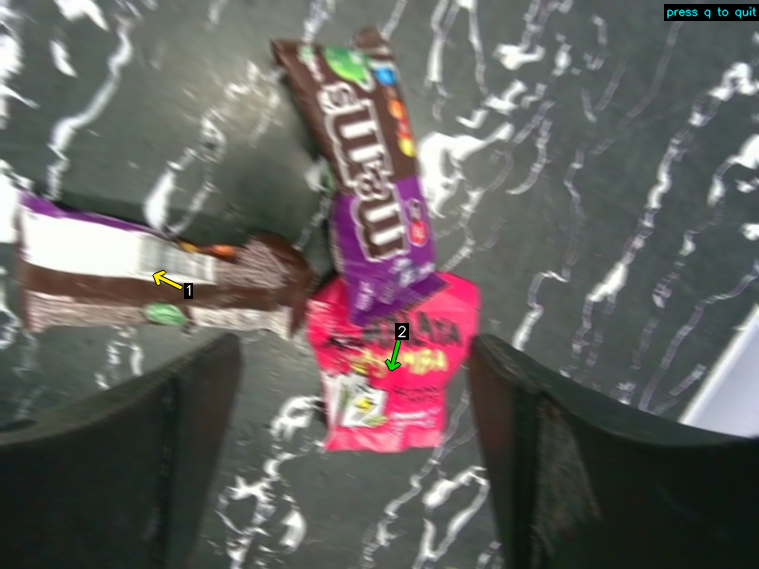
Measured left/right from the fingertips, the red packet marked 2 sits 1.4 cm right.
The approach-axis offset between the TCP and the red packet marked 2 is 3.5 cm.
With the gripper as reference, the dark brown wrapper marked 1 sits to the left.
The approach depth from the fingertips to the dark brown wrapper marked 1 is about 4.0 cm.
